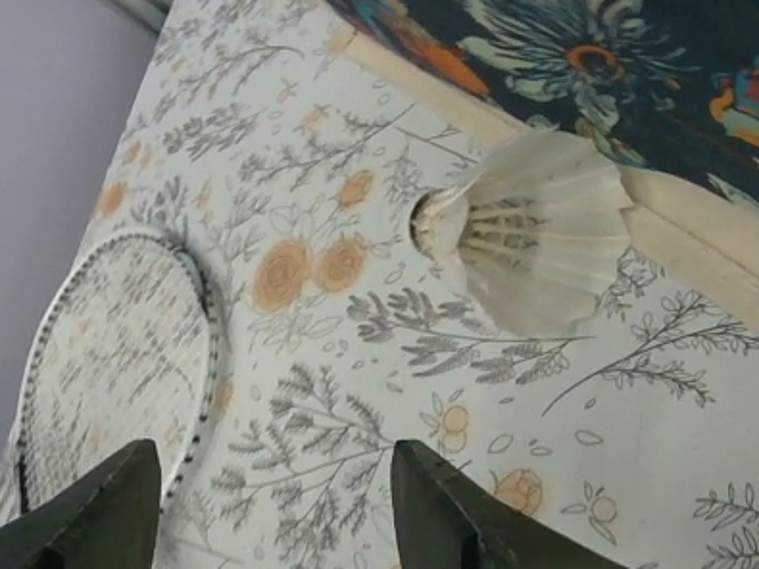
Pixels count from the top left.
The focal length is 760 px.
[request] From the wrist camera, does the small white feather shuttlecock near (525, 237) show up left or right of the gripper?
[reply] right
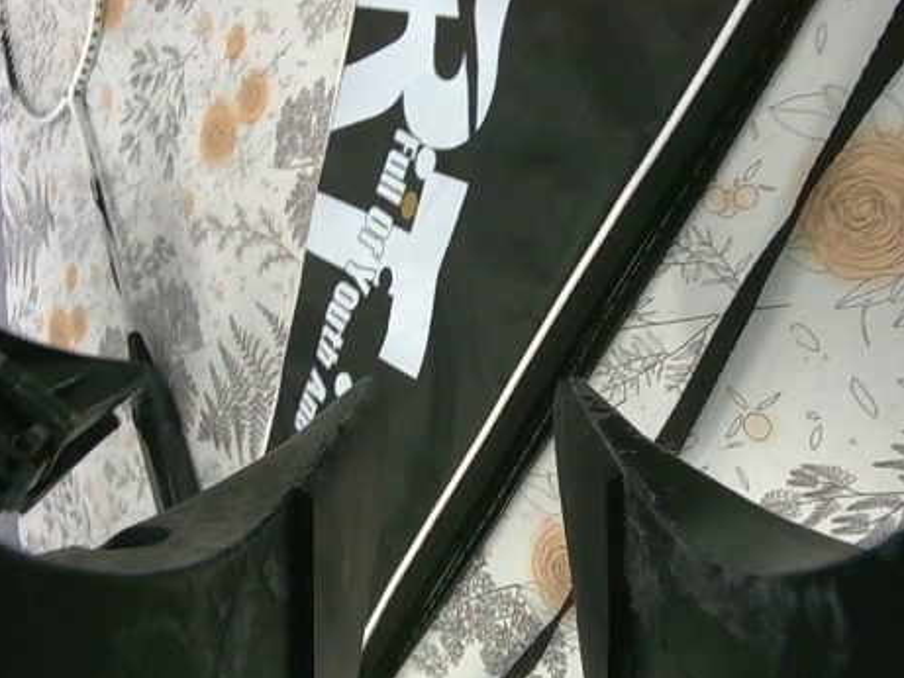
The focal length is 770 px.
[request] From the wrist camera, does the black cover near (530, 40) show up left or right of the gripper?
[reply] right
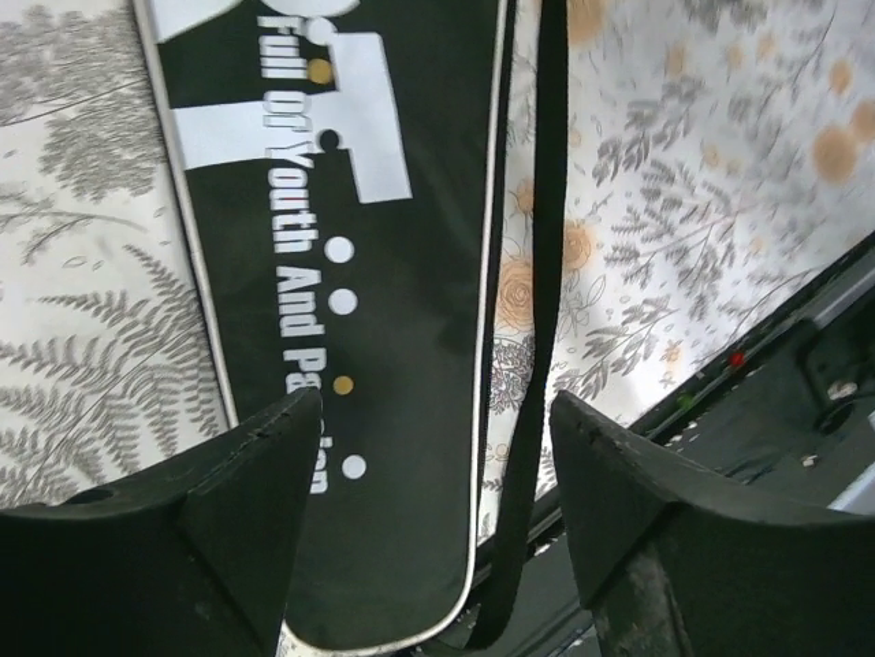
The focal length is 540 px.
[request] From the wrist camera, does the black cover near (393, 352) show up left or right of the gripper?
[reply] left
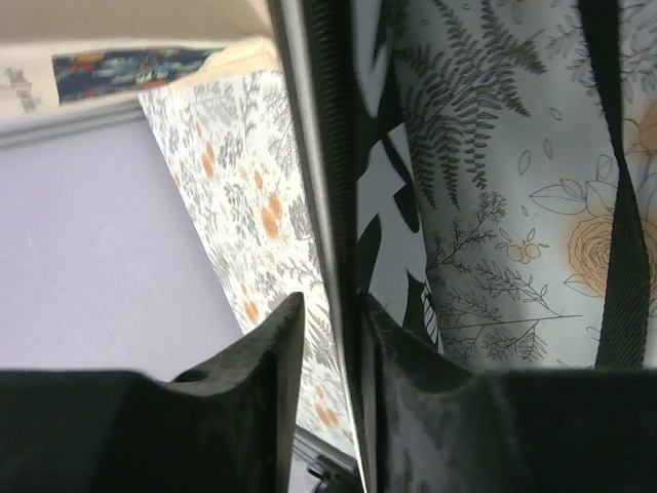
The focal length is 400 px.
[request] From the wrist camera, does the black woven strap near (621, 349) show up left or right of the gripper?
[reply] right
